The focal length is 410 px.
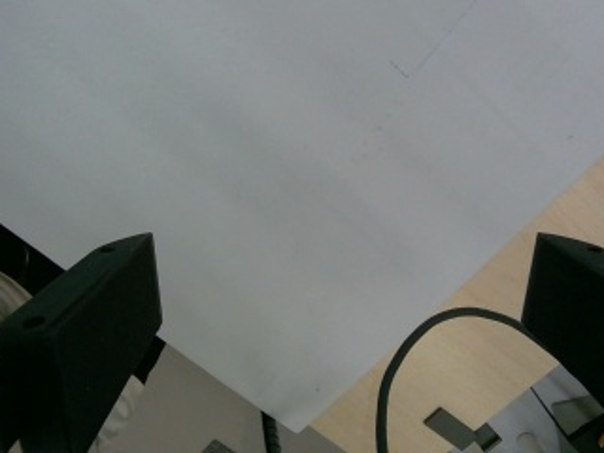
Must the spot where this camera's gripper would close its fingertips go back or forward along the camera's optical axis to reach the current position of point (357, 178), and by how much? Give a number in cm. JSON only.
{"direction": "forward", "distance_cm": 17.0}

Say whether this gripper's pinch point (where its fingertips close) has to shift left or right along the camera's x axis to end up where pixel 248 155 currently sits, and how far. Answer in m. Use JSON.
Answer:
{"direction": "left", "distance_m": 0.046}

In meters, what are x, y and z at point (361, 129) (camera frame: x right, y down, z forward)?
(0.039, -0.064, 0.272)

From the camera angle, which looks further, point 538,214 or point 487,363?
point 487,363

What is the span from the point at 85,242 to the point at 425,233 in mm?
253

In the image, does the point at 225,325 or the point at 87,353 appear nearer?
the point at 87,353

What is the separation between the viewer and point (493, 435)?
1.278ft

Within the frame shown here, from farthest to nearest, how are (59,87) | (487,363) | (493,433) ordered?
1. (493,433)
2. (487,363)
3. (59,87)

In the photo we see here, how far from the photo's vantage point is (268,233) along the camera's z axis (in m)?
0.298

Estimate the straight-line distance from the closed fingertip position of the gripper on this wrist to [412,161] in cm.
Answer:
18.4

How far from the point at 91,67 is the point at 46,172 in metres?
0.085

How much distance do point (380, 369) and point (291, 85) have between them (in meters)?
0.240

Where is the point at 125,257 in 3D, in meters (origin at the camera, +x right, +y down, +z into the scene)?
(-0.034, 0.006, 0.079)

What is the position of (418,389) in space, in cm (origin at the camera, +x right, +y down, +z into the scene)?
(10.1, 14.2, 35.7)

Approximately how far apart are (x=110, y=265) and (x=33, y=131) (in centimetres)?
27.1

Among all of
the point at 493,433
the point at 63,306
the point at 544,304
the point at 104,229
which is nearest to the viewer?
the point at 63,306

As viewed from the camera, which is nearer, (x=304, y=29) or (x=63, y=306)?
(x=63, y=306)

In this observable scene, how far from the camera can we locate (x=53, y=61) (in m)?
0.272

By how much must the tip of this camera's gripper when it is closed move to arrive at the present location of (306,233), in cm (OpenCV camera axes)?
(-0.5, -0.2, 18.4)

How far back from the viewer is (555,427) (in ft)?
3.648

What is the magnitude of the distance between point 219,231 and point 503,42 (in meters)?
0.224

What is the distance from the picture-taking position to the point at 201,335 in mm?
329

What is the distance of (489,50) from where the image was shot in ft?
0.832

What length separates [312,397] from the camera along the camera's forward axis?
34.1 cm

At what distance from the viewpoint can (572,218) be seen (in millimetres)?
303

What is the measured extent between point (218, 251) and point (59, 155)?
0.132 meters

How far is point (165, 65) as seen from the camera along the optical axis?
267 mm
